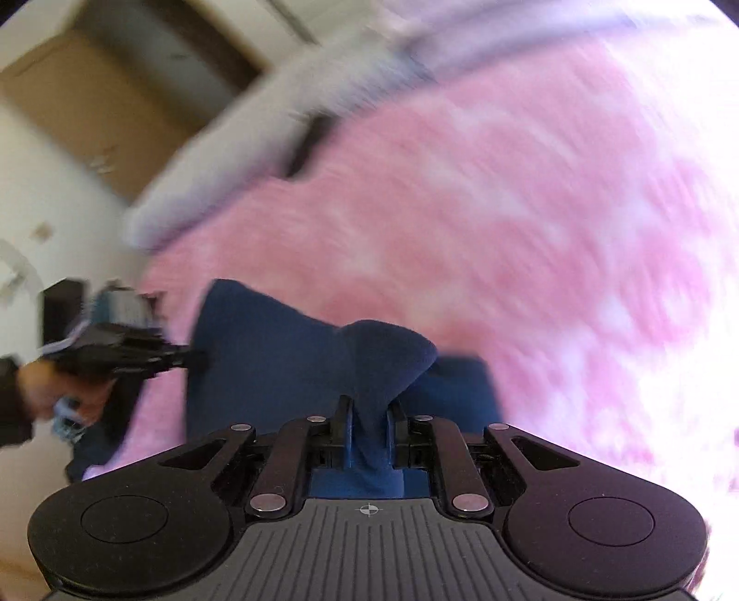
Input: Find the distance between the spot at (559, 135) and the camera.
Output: around 12.3 inches
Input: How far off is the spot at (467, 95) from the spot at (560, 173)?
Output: around 11.3 inches
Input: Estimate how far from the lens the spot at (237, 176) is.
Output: around 27.8 inches
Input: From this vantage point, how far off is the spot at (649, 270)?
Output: around 7.4 inches
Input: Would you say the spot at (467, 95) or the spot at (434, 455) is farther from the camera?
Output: the spot at (467, 95)
